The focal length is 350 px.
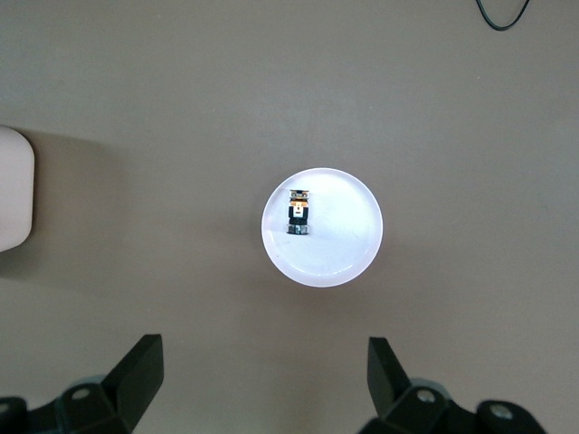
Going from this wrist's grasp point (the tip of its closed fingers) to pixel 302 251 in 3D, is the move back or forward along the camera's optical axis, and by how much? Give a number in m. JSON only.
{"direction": "forward", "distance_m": 0.397}

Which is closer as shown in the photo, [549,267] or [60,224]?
[549,267]

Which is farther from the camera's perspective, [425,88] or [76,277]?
[76,277]

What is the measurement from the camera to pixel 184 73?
21.21 inches

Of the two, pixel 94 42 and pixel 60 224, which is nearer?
pixel 94 42

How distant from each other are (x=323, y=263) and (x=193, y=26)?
0.42m

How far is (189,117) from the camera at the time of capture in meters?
0.55

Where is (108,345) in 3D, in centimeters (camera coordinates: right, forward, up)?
(-32.3, 61.1, -22.5)

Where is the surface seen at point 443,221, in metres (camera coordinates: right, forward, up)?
(0.236, 0.541, -0.005)

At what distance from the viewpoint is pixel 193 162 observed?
55.7cm

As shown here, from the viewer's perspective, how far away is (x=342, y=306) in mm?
571

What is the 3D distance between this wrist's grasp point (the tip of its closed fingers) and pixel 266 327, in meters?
0.44

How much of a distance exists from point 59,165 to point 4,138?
8.1 centimetres

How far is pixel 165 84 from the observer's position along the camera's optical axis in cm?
54.3

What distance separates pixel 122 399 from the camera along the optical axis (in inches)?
4.52

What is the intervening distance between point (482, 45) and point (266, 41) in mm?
316

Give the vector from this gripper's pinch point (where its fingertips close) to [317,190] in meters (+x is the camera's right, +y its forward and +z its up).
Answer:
(0.050, 0.381, 0.103)

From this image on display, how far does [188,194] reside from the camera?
1.853 feet

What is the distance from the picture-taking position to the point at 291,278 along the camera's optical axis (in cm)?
56.1

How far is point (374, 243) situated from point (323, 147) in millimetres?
168

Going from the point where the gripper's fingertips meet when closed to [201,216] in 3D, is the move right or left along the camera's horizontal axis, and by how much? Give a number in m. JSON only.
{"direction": "left", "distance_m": 0.136}

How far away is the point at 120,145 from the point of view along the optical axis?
56.1cm

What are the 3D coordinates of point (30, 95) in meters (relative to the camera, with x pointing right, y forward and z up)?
(-0.423, 0.561, 0.199)

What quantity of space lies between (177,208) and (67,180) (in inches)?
7.58

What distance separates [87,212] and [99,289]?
0.13m
